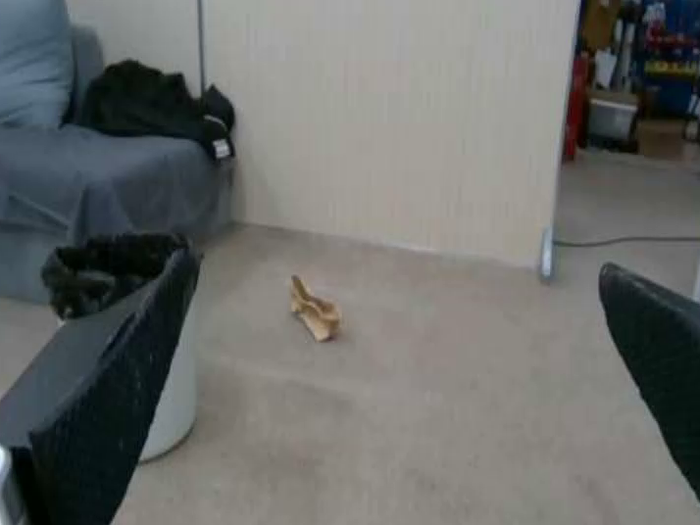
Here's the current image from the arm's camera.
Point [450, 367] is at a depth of 112.3 centimeters.
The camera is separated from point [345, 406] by 98.5 centimeters.
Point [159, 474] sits 81.0 centimeters from the camera.
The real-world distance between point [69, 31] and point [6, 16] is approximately 19.6 centimeters.
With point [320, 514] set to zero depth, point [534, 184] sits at 90.6 centimeters.
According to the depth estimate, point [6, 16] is 172.1 centimeters from the camera.
